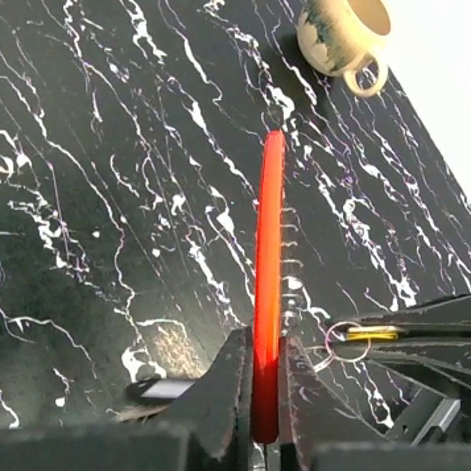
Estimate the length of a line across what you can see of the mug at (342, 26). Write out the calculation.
True size ≈ 10.0 cm
Opposite edges: (307, 4), (382, 51)
Apparent size = sqrt((382 - 307)^2 + (51 - 4)^2) = 89 px
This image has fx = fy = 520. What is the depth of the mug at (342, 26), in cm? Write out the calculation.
Depth = focal length * true size / apparent size = 520 * 10.0 / 89 = 58.4 cm
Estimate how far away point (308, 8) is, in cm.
58.7
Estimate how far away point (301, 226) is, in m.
0.526
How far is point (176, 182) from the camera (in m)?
0.450
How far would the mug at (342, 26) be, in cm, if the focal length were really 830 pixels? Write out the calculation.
Depth = focal length * true size / apparent size = 830 * 10.0 / 89 = 93.3 cm
